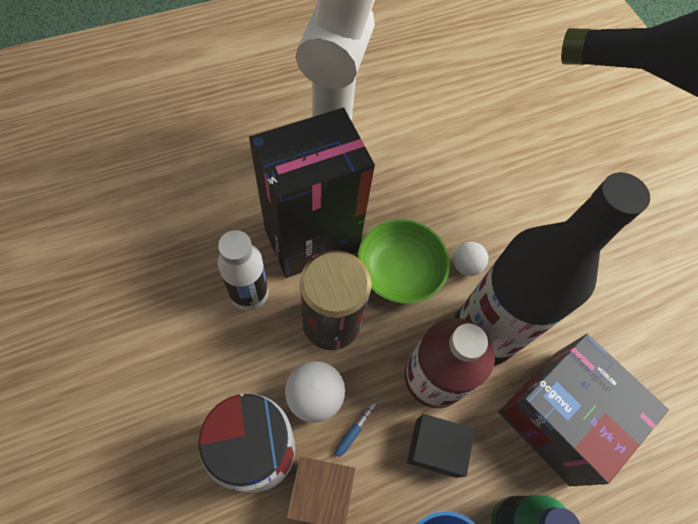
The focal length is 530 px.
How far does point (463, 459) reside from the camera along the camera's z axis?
19.99 inches

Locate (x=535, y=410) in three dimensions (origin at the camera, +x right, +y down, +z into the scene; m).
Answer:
(0.173, 0.138, 0.494)

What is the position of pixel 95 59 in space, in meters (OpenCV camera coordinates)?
(-0.348, -0.278, 0.731)

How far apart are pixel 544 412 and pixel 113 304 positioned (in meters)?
0.46

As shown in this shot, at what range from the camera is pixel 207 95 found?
0.72m

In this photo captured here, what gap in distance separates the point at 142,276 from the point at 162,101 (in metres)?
0.25

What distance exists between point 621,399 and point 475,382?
0.481 ft

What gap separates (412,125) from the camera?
719 millimetres

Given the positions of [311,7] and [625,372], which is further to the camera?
[311,7]

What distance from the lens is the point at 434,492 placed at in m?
0.53

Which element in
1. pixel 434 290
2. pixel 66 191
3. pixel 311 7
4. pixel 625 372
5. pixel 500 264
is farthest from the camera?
pixel 311 7

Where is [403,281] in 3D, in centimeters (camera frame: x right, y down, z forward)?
(6.3, 2.3, 61.9)

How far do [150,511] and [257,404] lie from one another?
0.18m

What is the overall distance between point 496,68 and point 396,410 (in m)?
0.51

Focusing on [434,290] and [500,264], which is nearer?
[500,264]

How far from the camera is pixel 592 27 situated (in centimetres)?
81.9

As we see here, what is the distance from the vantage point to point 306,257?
586 mm

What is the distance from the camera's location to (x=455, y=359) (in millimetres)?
463

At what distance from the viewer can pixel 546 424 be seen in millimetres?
493

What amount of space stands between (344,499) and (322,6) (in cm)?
43.3

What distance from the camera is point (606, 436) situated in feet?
1.59

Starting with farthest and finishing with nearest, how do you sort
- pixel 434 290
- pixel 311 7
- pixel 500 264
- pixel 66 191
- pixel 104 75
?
pixel 311 7, pixel 104 75, pixel 66 191, pixel 434 290, pixel 500 264

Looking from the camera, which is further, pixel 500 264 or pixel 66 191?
pixel 66 191
